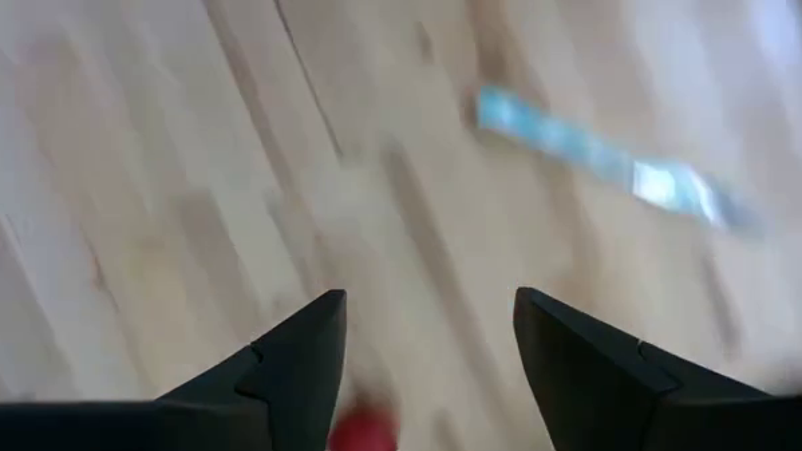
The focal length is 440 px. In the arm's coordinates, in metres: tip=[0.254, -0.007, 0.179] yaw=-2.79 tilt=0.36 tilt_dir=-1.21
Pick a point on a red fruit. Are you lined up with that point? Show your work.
Red fruit: at (363, 439)
Spot straight below the gripper: (413, 264)
Error right in the picture ≈ -0.031 m
Error up in the picture ≈ -0.111 m
Picture right, in the arm's axes = (cos(yaw), sin(yaw)) = (cos(-2.79), sin(-2.79)) = (-0.939, -0.344)
Picture up, in the arm's axes = (-sin(yaw), cos(yaw)) = (0.344, -0.939)
Move = error right * picture right + error up * picture up = -0.031 * (-0.939, -0.344) + (-0.111) * (0.344, -0.939) = (-0.009, 0.115) m
New position = tip + move = (0.254, -0.007) + (-0.009, 0.115) = (0.245, 0.108) m
Length of the move = sqrt((-0.009)^2 + 0.115^2) = 0.115 m
Lined up (within 0.02 m)? 0.115 >= 0.02, so no
